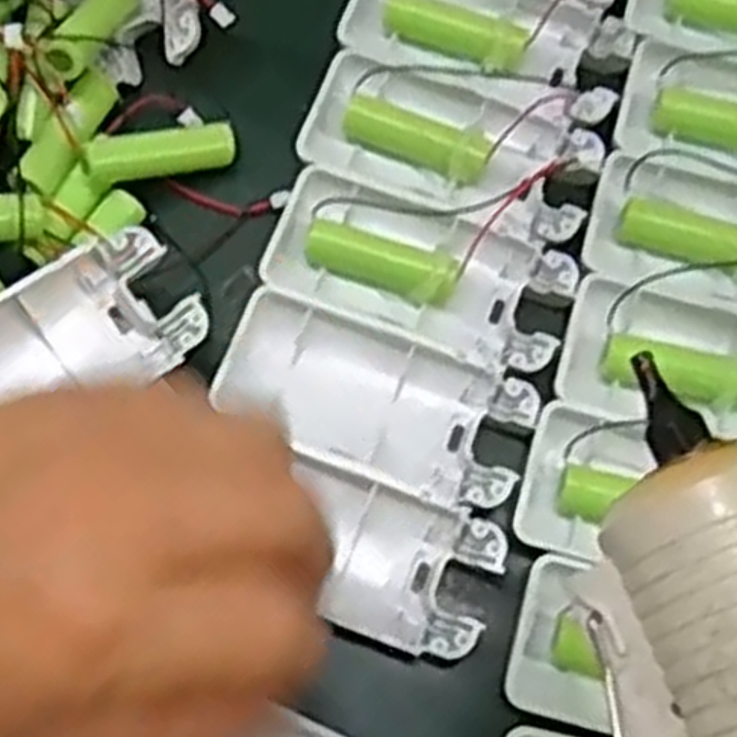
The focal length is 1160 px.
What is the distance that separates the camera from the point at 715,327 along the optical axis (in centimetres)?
36.8

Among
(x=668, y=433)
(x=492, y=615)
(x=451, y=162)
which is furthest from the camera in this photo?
(x=451, y=162)

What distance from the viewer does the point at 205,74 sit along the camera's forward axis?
1.312ft

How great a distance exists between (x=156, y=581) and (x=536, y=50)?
23.9 centimetres

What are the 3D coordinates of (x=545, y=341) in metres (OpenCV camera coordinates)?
(0.055, -0.008, 0.362)

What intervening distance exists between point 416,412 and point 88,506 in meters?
0.14

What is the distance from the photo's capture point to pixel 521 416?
355 millimetres

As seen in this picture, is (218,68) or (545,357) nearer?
(545,357)

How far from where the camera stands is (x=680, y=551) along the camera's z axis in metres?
0.21

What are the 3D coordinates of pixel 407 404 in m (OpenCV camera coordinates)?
(0.012, 0.011, 0.363)

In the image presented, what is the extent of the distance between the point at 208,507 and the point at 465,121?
0.19 m

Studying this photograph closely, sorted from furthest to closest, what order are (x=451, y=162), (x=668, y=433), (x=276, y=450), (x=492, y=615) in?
(x=451, y=162)
(x=492, y=615)
(x=276, y=450)
(x=668, y=433)

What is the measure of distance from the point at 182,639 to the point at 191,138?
0.633 ft

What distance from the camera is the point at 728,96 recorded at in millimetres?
394

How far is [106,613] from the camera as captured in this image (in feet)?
0.78

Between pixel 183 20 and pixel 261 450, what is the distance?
7.08 inches

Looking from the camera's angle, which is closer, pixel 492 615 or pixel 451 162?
pixel 492 615

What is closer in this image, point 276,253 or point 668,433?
point 668,433

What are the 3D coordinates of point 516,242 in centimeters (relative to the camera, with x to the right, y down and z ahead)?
(4.7, -4.0, 37.3)

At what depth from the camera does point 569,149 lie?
385mm

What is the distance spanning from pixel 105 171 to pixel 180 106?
0.04 metres

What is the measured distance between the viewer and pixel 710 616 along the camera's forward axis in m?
0.21

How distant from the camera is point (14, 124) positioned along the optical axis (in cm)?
37.6
